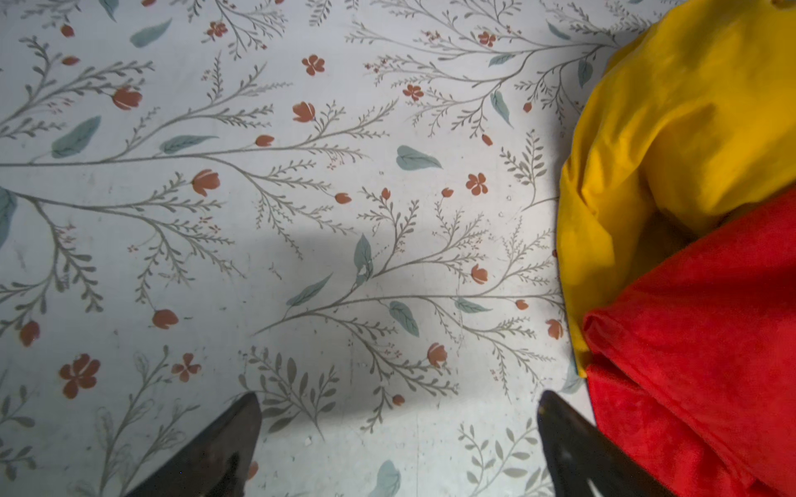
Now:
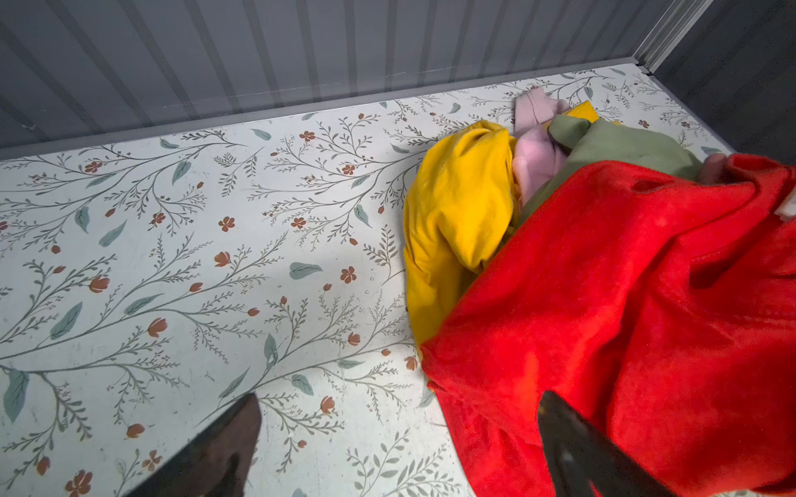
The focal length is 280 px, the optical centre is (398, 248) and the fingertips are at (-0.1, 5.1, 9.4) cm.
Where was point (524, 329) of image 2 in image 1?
out of view
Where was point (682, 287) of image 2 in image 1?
out of view
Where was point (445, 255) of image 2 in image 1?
[627, 193]
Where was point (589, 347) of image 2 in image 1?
out of view
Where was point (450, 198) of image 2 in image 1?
[740, 83]
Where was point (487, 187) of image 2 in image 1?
out of view
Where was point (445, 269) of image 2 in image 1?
[621, 214]
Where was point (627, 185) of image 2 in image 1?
out of view
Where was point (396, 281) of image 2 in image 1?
[542, 210]
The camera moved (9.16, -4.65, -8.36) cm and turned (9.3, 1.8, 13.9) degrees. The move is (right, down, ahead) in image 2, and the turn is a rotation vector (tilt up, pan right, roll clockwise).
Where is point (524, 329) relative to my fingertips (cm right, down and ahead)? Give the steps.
In image 1: out of view, so can't triangulate
Depth by eye ≈ 18.3 cm
Right of the camera ≈ 8.2 cm
Down from the camera ≈ 5.0 cm
From the fingertips = (right, down, depth) - fingertips = (8.2, 5.0, 18.3) - (-0.1, 5.1, 9.4) = (8.3, -0.1, 8.9) cm
Between the fingers? no
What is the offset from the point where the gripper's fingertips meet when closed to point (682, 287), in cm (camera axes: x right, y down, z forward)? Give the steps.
In image 1: out of view, so can't triangulate
Depth by eye ≈ 15.4 cm
Right of the camera ≈ 15.7 cm
Down from the camera ≈ 2.0 cm
From the fingertips = (right, down, depth) - fingertips = (15.7, 2.0, 15.4) - (-0.1, 5.1, 9.4) = (15.8, -3.1, 6.0) cm
Between the fingers? no
